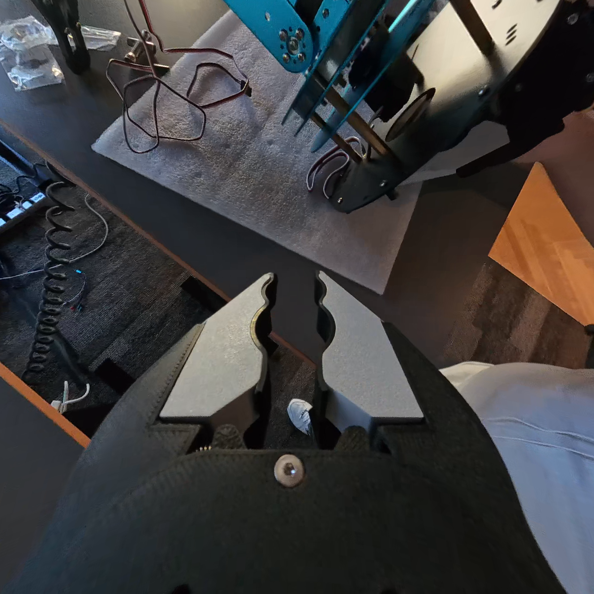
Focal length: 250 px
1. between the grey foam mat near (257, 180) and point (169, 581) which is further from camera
the grey foam mat near (257, 180)
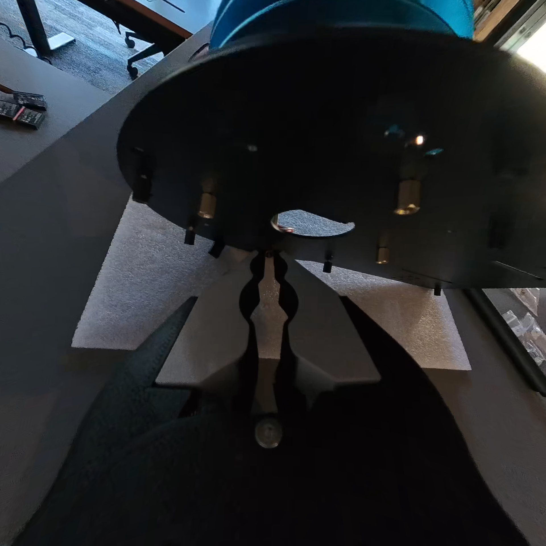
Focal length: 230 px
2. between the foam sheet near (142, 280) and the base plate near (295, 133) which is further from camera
the foam sheet
